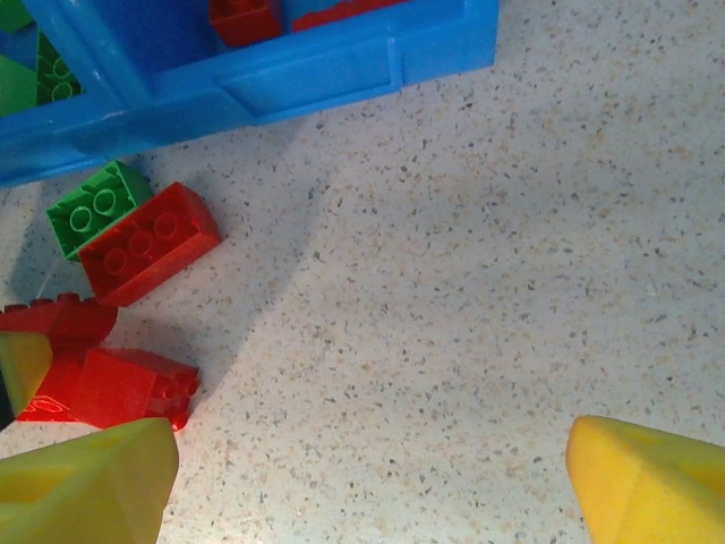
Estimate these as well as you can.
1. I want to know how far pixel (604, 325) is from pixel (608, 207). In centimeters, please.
5.1
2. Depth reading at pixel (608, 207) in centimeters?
19.0
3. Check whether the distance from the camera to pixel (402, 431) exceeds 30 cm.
Nope
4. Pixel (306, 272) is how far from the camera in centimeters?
21.6
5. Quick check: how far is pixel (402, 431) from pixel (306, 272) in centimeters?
8.6
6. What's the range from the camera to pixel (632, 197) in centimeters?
18.8
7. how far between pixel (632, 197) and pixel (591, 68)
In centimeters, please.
6.4
